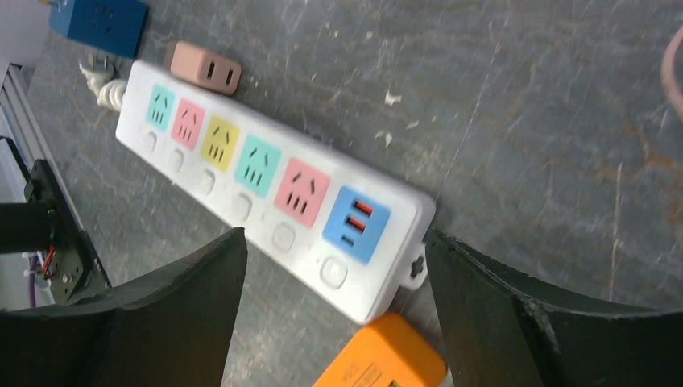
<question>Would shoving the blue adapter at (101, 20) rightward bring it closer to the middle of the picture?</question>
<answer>yes</answer>
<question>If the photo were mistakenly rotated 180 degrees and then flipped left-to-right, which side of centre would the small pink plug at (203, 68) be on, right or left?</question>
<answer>left</answer>
